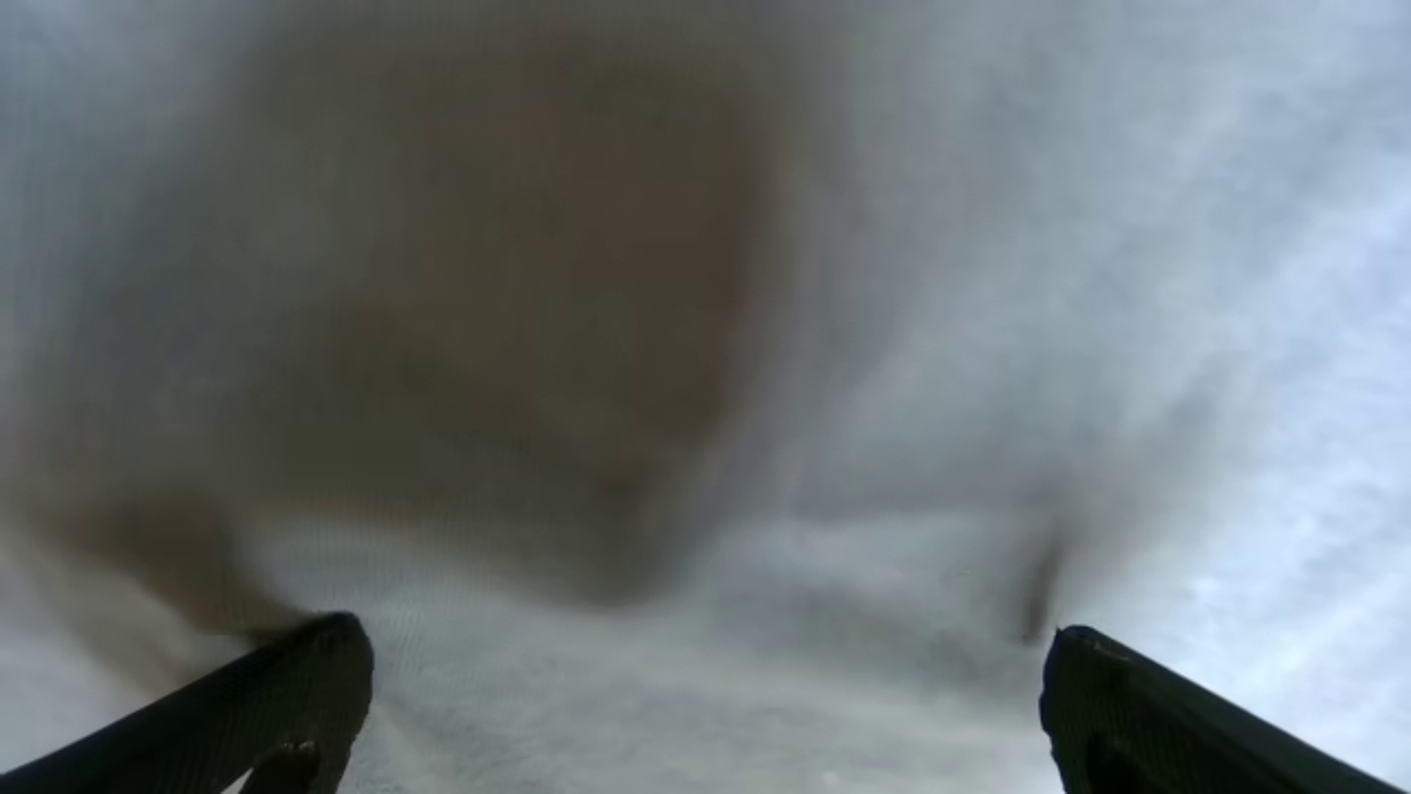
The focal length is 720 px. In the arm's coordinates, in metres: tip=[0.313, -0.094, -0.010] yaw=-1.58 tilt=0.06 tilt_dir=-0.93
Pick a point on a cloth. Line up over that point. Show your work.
Cloth: pixel (722, 351)
Spot straight below the gripper: (700, 643)
Error right in the picture: about 0.002 m
Error up in the picture: about 0.042 m
Picture right, in the arm's axes = (cos(yaw), sin(yaw)) = (cos(-1.58), sin(-1.58)) = (-0.009, -1.000)
Picture up, in the arm's axes = (-sin(yaw), cos(yaw)) = (1.000, -0.009)
Move = error right * picture right + error up * picture up = 0.002 * (-0.009, -1.000) + 0.042 * (1.000, -0.009) = (0.042, -0.002) m
Target = tip + move = (0.313, -0.094) + (0.042, -0.002) = (0.355, -0.096) m
Length of the move = sqrt(0.042^2 + (-0.002)^2) = 0.042 m
Lined up already (within 0.02 m)? 0.042 >= 0.02, so no
